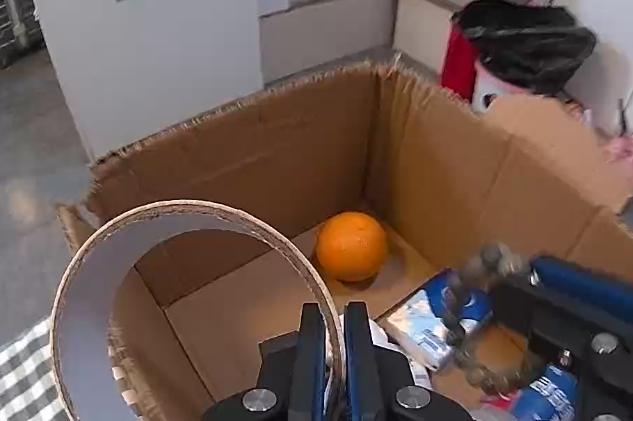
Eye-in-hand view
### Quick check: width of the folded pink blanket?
I can't tell, because I don't see any folded pink blanket.

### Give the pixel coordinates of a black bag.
(528, 45)

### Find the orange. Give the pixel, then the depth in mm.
(350, 246), 319 millimetres

